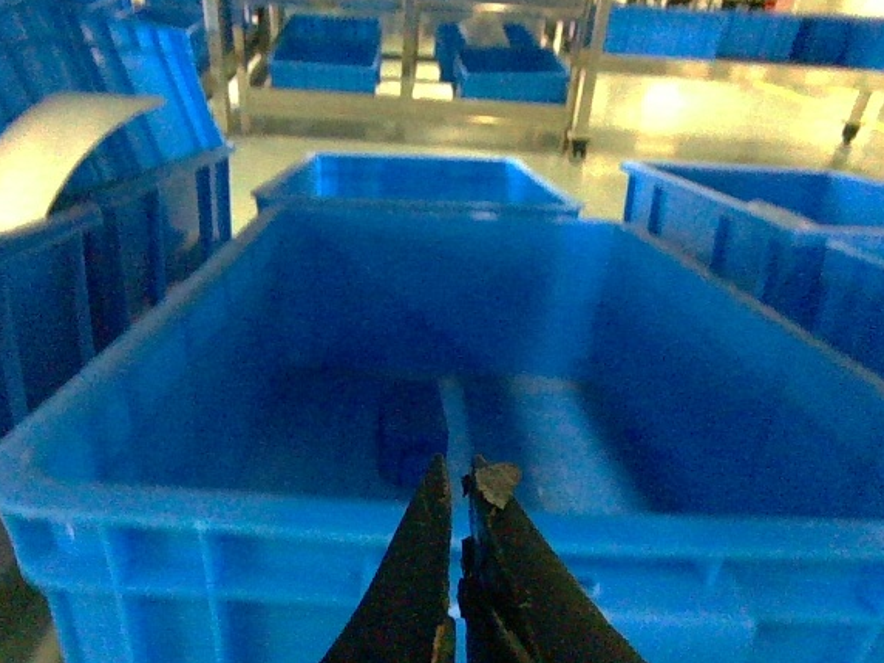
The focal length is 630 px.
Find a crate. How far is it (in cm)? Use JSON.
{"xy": [467, 184], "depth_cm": 96.1}
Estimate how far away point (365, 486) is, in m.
0.444
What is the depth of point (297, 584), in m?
0.168
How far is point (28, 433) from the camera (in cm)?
19.0
